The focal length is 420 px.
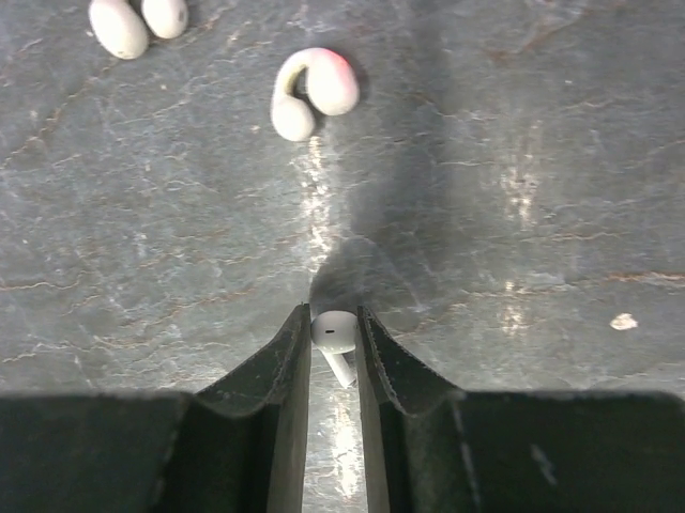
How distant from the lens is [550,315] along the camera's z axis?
0.458 ft

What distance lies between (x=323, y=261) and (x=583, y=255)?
0.277 ft

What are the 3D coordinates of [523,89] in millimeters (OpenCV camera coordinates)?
(52, -47, 117)

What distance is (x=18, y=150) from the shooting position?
15.8 centimetres

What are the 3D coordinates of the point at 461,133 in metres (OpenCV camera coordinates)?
(0.036, -0.037, 0.124)

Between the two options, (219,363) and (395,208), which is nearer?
(395,208)

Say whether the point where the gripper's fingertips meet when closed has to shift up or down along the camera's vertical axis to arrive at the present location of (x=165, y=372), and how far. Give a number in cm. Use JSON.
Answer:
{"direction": "down", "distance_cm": 3.1}

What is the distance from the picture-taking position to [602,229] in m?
0.13

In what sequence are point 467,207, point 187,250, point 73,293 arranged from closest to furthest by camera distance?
1. point 467,207
2. point 187,250
3. point 73,293

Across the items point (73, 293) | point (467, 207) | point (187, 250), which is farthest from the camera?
point (73, 293)

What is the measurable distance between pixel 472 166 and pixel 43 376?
21.9 cm

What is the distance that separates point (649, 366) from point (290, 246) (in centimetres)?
12.9

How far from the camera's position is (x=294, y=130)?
0.12 metres

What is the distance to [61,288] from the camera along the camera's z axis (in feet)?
0.59

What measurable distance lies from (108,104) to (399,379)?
0.14 m

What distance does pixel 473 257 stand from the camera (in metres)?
0.14

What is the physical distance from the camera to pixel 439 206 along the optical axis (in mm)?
134

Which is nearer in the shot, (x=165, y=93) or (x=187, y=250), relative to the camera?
(x=165, y=93)

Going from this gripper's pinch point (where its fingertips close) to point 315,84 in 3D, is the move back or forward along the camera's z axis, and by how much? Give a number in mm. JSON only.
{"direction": "back", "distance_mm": 33}

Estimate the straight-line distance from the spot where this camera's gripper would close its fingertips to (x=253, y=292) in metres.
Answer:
0.03

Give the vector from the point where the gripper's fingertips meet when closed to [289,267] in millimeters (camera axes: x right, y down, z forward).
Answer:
(-17, -17, 4)

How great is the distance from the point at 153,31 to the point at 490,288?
0.14m

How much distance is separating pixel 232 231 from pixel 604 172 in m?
0.12

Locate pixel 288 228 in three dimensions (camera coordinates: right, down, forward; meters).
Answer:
(-0.018, -0.010, 0.147)

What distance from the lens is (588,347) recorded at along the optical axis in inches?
5.55

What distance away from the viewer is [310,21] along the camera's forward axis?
12.2 centimetres
